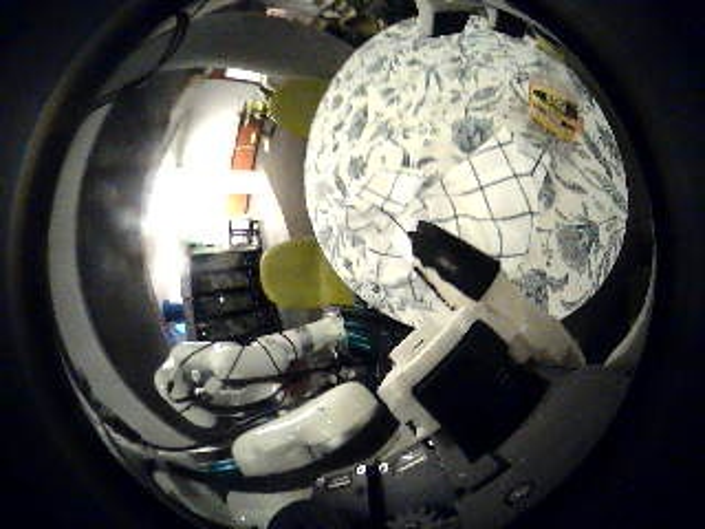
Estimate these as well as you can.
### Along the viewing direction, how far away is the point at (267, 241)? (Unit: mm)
Estimated at 3518 mm.

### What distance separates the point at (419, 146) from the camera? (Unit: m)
About 0.277 m from the camera.

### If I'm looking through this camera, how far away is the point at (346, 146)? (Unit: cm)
It's roughly 42.1 cm from the lens.

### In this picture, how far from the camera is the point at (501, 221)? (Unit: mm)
Maybe 172 mm.

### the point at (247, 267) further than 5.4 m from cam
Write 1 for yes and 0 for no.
0

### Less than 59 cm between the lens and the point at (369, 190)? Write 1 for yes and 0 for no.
1

